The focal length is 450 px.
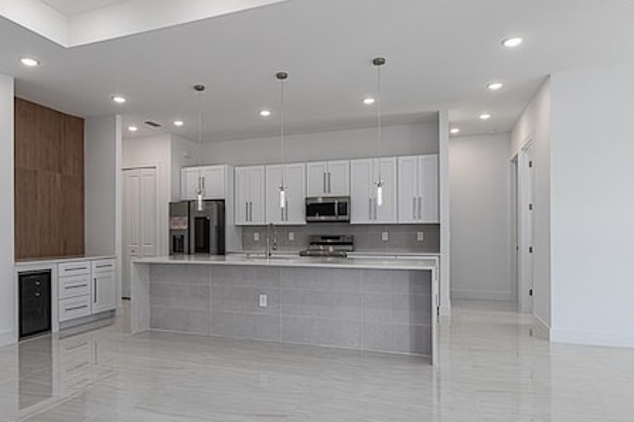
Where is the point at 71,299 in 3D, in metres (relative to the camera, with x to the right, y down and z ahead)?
(-3.03, 1.09, 5.22)

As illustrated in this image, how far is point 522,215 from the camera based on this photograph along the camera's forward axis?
6.98m

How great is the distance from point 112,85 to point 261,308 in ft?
10.0

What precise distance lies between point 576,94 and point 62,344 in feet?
19.8

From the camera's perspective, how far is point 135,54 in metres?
4.15

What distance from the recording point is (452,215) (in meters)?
8.01

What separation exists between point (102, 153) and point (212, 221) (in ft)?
6.58

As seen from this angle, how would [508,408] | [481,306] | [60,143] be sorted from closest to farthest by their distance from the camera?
[508,408]
[60,143]
[481,306]

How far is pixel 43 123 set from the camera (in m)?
5.73

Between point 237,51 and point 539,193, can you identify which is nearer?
point 237,51

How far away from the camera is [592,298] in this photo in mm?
4885

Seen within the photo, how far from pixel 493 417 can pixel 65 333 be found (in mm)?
4578

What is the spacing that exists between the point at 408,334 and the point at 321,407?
5.45ft

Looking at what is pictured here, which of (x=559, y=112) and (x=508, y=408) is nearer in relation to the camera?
(x=508, y=408)

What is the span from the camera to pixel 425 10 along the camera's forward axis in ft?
11.5

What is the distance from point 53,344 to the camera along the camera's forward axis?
4442 millimetres

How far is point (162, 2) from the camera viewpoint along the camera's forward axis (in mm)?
3635

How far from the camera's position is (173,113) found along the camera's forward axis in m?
6.34

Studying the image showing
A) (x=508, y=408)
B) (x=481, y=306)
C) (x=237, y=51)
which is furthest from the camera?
(x=481, y=306)

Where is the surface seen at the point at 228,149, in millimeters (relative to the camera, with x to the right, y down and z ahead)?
(-1677, -1146, 8312)

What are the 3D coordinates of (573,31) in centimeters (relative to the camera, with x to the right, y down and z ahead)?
(213, -149, 402)

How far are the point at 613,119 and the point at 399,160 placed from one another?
2695mm
